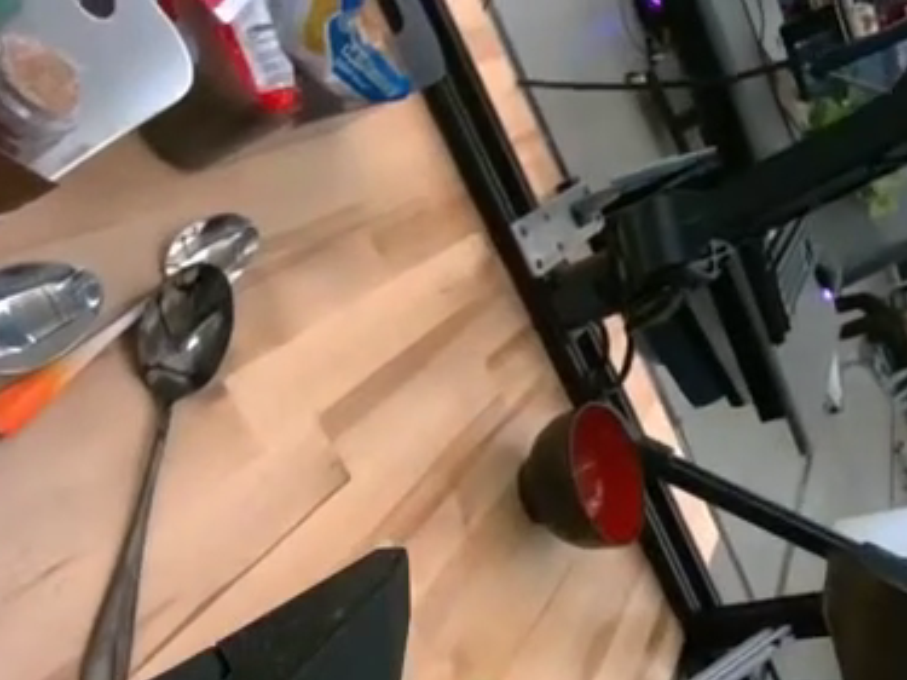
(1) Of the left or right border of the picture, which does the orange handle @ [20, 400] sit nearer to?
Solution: Left
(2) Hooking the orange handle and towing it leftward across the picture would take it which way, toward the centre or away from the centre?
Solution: Away from the centre
